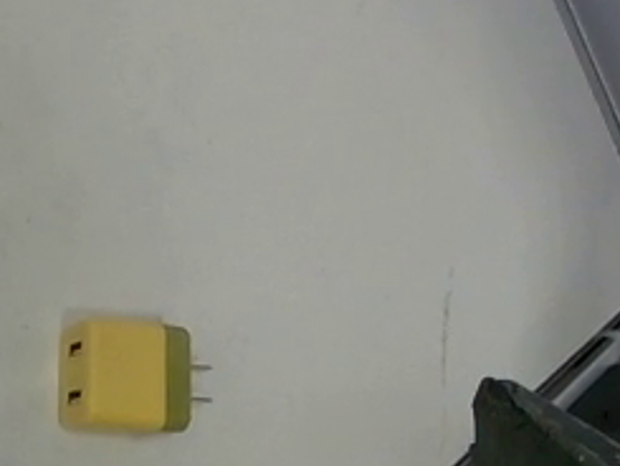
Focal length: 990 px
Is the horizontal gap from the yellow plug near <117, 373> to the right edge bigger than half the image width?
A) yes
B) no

A

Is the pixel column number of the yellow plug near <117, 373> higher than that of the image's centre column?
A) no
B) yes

A

